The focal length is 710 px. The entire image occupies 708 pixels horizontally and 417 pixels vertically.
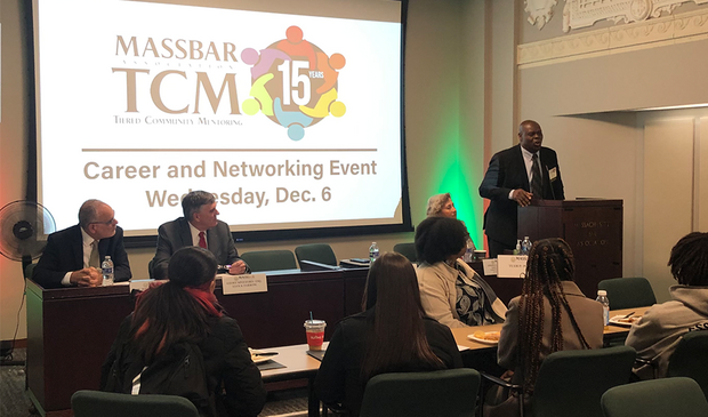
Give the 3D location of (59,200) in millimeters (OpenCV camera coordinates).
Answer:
(-2503, -68, 6039)

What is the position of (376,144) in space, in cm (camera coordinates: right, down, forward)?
(24, -69, 762)

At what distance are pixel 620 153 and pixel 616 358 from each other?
463 cm

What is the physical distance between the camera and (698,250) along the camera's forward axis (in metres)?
3.11

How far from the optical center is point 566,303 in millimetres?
2873

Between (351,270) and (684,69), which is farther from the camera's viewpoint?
(684,69)

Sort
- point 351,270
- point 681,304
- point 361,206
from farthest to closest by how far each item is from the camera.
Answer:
point 361,206 > point 351,270 > point 681,304

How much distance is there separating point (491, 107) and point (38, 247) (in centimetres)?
491

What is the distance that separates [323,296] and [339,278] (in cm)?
16

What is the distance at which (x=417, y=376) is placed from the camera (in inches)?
91.8

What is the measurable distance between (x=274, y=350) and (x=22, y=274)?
3855 mm

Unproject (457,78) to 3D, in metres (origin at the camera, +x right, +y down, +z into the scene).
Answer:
(1.21, -1.52, 8.30)

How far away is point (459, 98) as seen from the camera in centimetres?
831

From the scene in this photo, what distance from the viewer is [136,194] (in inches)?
251

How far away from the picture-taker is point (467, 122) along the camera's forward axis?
8.15 m

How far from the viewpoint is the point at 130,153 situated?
6.34 m

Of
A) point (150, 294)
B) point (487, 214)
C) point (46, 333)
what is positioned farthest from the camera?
point (487, 214)

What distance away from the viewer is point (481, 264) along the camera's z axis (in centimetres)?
493

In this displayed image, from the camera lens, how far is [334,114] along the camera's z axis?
24.2 ft

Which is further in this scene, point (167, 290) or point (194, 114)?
point (194, 114)

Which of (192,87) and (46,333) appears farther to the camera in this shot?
(192,87)

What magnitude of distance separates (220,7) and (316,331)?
446cm

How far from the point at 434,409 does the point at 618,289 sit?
2.35 metres
